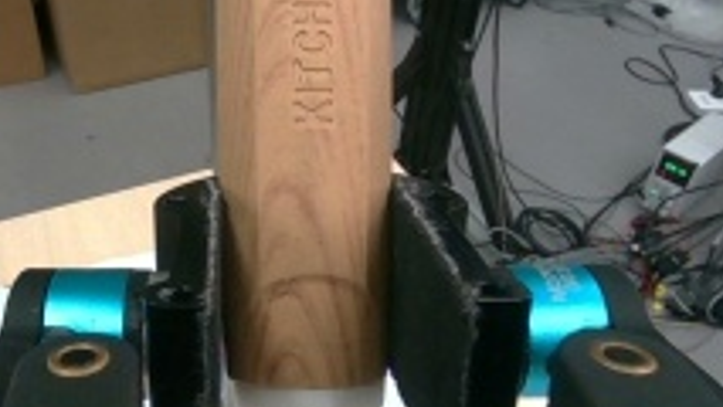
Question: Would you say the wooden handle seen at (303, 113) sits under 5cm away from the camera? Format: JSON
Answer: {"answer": false}

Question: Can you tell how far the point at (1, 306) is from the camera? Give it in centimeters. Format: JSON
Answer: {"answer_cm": 48.5}

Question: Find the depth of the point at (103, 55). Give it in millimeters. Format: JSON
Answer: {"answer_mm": 1830}

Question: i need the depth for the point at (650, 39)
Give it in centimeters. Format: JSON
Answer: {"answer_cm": 224.0}

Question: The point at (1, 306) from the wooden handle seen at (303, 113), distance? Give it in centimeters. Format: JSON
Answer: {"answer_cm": 46.3}

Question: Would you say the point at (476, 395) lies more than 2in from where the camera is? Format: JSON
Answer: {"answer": true}

